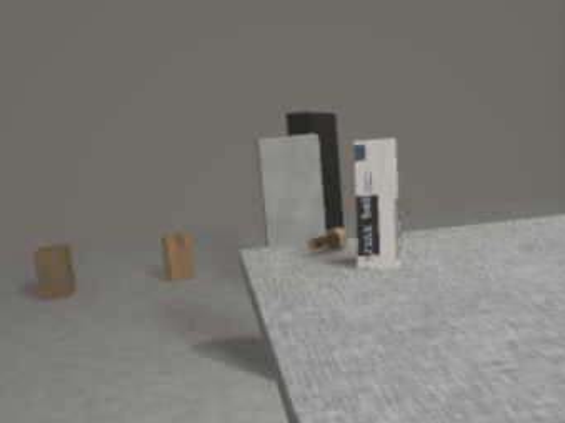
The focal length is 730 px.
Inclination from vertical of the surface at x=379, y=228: 24°
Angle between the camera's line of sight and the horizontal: 9°
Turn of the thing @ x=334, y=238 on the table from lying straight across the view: 38°
